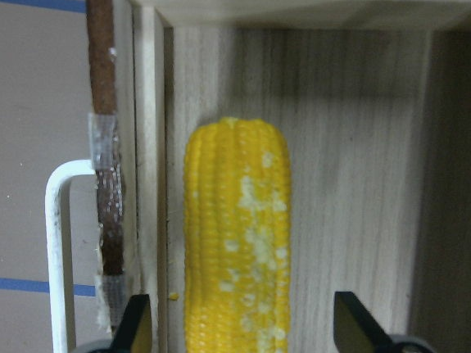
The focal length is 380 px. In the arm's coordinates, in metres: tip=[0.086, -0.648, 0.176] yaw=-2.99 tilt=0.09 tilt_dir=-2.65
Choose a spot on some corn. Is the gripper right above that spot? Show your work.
Corn: pixel (237, 172)
Where the gripper would land: (236, 295)
Offset right in the image ≈ 0.002 m
Offset up in the image ≈ 0.056 m
Image right, in the arm's axes = (cos(yaw), sin(yaw)) = (cos(-2.99), sin(-2.99)) = (-0.989, -0.151)
Image up, in the arm's axes = (-sin(yaw), cos(yaw)) = (0.151, -0.989)
Move = offset right × image right + offset up × image up = 0.002 × (-0.989, -0.151) + 0.056 × (0.151, -0.989) = (0.006, -0.056) m
Goal = tip + move = (0.086, -0.648) + (0.006, -0.056) = (0.092, -0.704) m
Length of the move = √(0.006² + (-0.056)²) = 0.056 m
Lined up (within 0.02 m)? 0.056 ≥ 0.02, so no
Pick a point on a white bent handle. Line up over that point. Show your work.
White bent handle: pixel (56, 192)
Where the gripper would land: (236, 295)
Offset right in the image ≈ -0.082 m
Offset up in the image ≈ 0.048 m
Image right, in the arm's axes = (cos(yaw), sin(yaw)) = (cos(-2.99), sin(-2.99)) = (-0.989, -0.151)
Image up, in the arm's axes = (-sin(yaw), cos(yaw)) = (0.151, -0.989)
Move = offset right × image right + offset up × image up = -0.082 × (-0.989, -0.151) + 0.048 × (0.151, -0.989) = (0.088, -0.035) m
Goal = tip + move = (0.086, -0.648) + (0.088, -0.035) = (0.174, -0.683) m
Length of the move = √(0.088² + (-0.035)²) = 0.095 m
Lined up before moving (within 0.02 m)? 0.095 ≥ 0.02, so no
